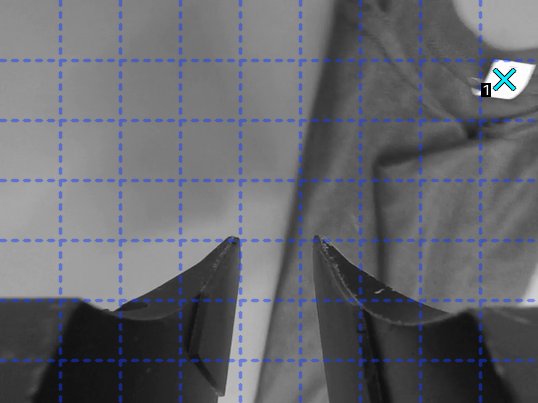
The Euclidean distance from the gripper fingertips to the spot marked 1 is 17.1 cm.
